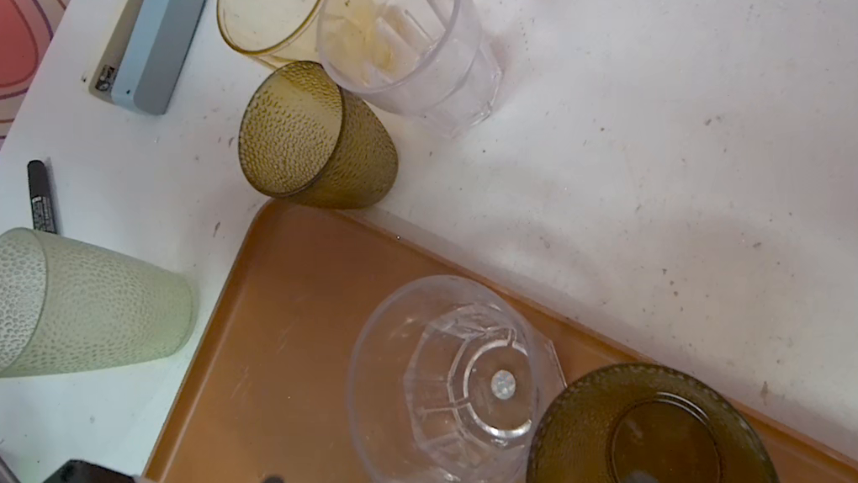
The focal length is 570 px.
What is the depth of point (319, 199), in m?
0.313
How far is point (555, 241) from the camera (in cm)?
30.9
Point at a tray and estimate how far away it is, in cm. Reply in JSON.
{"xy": [255, 423], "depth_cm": 35.9}
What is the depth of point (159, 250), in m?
0.439
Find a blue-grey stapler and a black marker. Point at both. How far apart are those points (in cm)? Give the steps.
Blue-grey stapler: pixel (132, 79), depth ~ 45.3 cm
Black marker: pixel (42, 213), depth ~ 49.6 cm
Difference across the image ~ 14.5 cm
Depth difference = 49.6 - 45.3 = 4.3 cm
Straight-line distance = sqrt(difference across the image**2 + depth difference**2) = sqrt(14.5**2 + 4.3**2) = 15.1 cm
